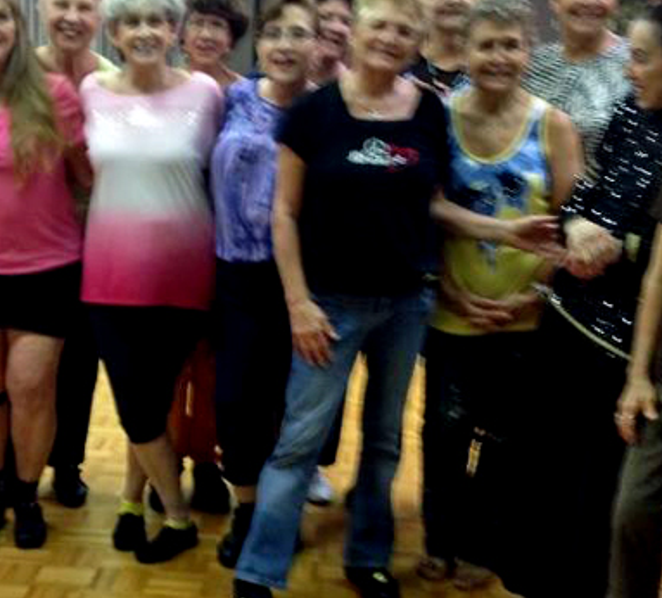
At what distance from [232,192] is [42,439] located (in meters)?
0.87

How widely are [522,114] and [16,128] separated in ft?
3.77

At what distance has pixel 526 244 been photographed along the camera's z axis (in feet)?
7.66

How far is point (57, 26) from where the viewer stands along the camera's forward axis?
9.07 feet

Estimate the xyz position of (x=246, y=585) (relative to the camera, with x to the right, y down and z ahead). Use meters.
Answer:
(-0.19, 0.66, 2.45)

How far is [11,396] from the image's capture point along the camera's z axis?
2.66 meters

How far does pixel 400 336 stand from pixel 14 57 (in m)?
1.12

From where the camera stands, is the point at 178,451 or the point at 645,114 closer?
the point at 645,114

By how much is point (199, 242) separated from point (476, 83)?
708 mm

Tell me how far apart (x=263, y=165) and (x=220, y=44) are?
1.82 feet

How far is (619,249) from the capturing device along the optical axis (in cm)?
216

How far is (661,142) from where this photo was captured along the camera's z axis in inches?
83.4

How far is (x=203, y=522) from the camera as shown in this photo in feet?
9.79

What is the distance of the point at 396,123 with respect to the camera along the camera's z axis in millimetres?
2249

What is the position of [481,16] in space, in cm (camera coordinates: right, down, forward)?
(31, -59, 230)

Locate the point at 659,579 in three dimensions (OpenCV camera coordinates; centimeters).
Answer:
(64, 55, 215)

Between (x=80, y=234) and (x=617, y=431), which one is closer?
(x=617, y=431)

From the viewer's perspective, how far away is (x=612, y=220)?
7.16 ft

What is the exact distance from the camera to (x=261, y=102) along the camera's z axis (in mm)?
2426

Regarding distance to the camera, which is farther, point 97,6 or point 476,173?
point 97,6

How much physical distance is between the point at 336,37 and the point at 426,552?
4.42 feet
